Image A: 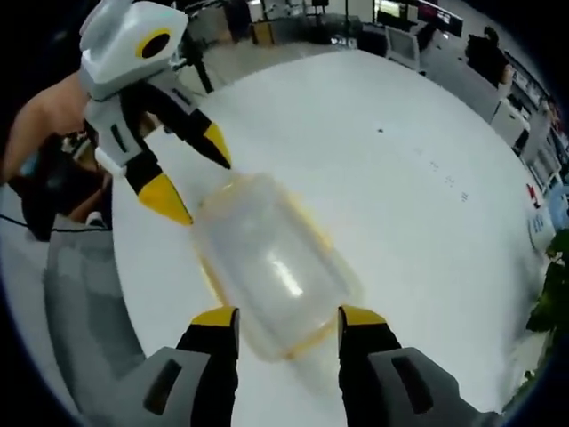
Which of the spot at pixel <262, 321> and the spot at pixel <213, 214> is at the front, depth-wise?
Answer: the spot at pixel <262, 321>
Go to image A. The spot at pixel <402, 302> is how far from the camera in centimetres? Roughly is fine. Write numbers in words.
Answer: nineteen centimetres
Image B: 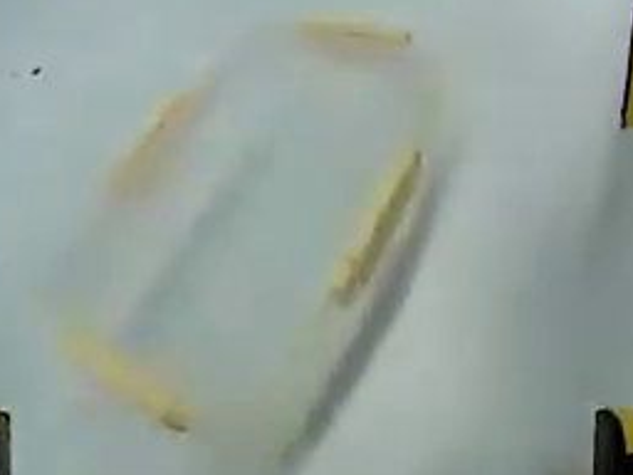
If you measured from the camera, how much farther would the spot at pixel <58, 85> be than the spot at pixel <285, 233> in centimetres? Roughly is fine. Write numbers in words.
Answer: thirteen centimetres
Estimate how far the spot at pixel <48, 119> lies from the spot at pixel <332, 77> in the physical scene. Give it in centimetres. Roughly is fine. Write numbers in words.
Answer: twenty-three centimetres
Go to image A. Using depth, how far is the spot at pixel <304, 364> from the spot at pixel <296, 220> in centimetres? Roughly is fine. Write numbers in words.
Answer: nineteen centimetres
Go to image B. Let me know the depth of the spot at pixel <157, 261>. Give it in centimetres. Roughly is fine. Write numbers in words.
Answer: twenty-seven centimetres
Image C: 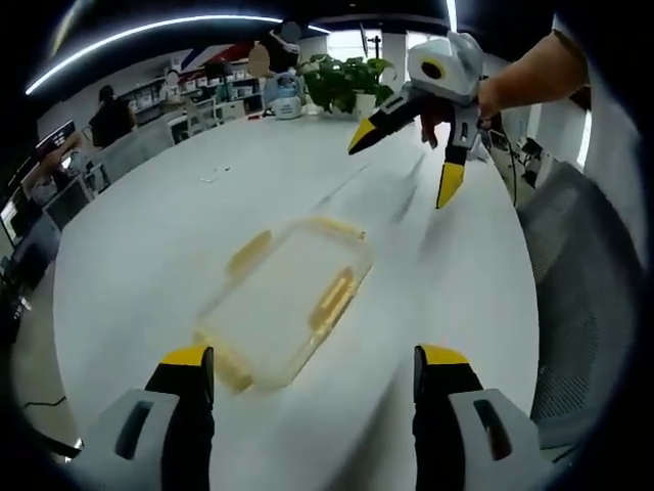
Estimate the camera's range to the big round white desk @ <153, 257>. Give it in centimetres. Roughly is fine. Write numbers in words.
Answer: twenty-three centimetres
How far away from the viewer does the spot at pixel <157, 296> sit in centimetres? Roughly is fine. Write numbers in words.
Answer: nineteen centimetres
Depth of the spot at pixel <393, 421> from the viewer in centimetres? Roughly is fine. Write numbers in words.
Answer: eleven centimetres
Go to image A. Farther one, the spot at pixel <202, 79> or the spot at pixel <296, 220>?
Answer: the spot at pixel <202, 79>
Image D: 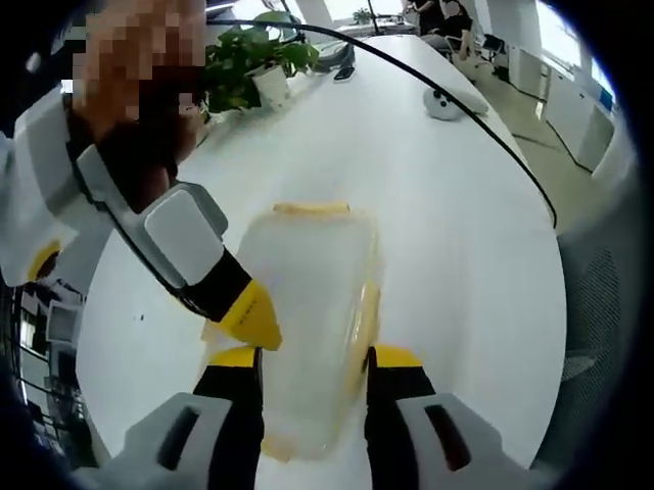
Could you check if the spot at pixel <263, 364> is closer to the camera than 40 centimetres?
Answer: yep
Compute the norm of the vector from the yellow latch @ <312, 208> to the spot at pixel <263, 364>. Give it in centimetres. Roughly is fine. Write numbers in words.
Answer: eighteen centimetres
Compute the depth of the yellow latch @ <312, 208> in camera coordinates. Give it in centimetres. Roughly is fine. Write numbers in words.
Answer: twenty-six centimetres
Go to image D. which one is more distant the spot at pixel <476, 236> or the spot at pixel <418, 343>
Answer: the spot at pixel <476, 236>
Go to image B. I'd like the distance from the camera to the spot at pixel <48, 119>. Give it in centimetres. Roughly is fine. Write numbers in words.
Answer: thirty-seven centimetres
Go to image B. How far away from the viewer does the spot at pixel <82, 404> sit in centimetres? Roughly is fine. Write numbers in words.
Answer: twenty-four centimetres
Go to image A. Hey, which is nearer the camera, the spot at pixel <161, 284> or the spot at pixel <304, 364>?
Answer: the spot at pixel <304, 364>
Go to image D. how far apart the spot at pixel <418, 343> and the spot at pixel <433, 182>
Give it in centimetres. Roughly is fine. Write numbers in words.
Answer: eighteen centimetres
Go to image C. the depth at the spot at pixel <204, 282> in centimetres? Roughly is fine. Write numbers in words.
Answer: twenty-one centimetres
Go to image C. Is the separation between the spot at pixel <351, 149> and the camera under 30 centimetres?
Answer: yep
